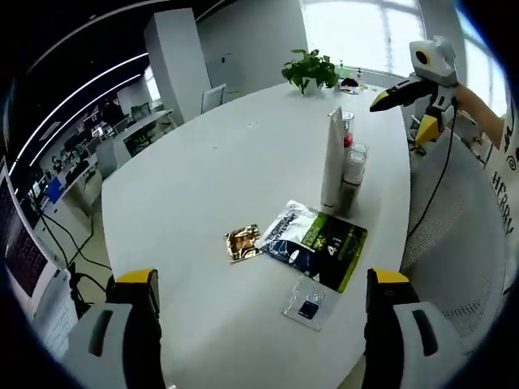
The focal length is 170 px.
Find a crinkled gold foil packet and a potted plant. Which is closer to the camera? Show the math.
Crinkled gold foil packet: pixel (240, 241), depth ≈ 28.7 cm
Potted plant: pixel (312, 72), depth ≈ 80.8 cm
Comparison: 28.7 < 80.8
Answer: crinkled gold foil packet
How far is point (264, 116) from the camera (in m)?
0.737
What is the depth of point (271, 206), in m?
0.335
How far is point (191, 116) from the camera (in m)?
2.488
